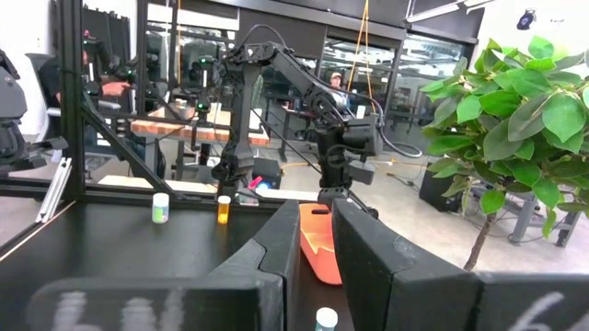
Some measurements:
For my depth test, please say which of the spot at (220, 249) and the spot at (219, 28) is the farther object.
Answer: It would be the spot at (219, 28).
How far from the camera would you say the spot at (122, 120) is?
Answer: 1658 millimetres, roughly.
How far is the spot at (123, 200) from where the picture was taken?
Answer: Approximately 723 millimetres.
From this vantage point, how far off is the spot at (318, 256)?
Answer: Estimated at 533 millimetres.
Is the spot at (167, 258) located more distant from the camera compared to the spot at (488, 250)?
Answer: No.
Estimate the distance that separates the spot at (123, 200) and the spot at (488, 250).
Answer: I get 2796 millimetres.
